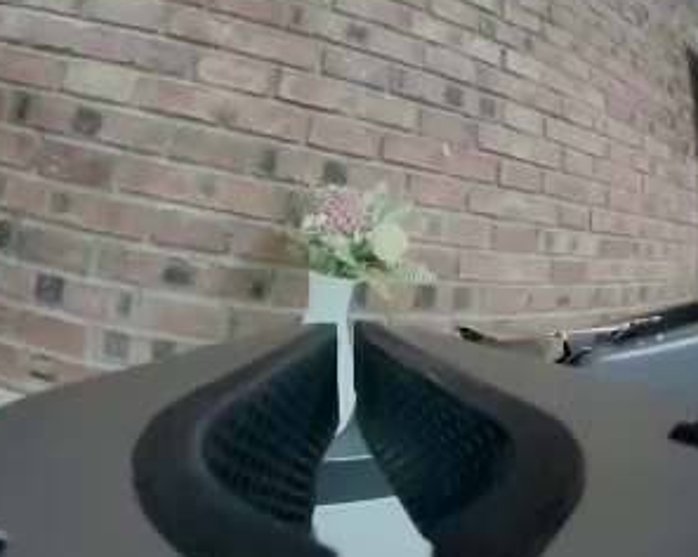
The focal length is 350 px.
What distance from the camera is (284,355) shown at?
3.66 inches

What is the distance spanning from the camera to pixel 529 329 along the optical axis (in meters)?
0.729

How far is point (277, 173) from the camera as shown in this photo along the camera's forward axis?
499 mm

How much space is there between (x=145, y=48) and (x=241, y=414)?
546 mm

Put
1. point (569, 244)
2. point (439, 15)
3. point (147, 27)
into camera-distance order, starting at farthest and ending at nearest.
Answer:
1. point (569, 244)
2. point (439, 15)
3. point (147, 27)

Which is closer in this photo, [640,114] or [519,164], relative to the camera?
[519,164]

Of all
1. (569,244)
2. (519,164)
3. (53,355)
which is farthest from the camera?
(569,244)

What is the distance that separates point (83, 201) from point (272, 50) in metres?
0.355

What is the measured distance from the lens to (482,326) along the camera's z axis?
681mm

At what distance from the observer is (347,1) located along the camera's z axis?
474mm

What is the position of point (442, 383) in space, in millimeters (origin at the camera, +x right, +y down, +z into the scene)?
(20, 23, 80)

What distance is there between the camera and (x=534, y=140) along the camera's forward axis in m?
0.658

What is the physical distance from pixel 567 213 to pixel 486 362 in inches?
31.26

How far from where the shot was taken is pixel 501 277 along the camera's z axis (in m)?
0.677

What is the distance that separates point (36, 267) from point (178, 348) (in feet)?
0.748

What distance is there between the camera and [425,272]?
45.8 cm

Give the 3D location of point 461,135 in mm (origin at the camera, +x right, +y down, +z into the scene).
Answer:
(208, -250, 594)

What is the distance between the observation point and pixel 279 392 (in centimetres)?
8.7

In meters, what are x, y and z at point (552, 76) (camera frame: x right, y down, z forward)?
(0.480, -0.429, 0.656)

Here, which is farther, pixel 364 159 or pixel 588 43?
pixel 588 43

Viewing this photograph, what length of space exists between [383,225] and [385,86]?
290 mm

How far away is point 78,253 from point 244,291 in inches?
9.34
